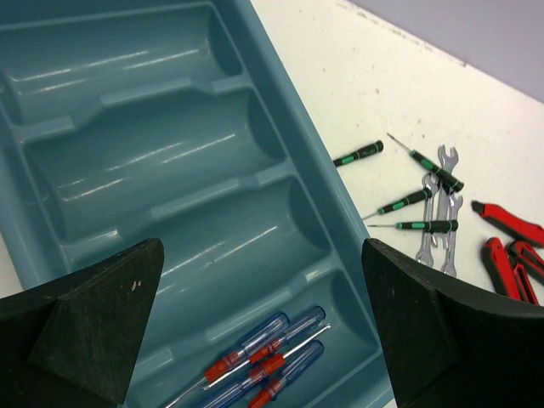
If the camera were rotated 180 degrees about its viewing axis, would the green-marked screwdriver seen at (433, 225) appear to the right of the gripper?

no

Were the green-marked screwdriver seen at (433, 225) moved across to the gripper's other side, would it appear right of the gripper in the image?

no

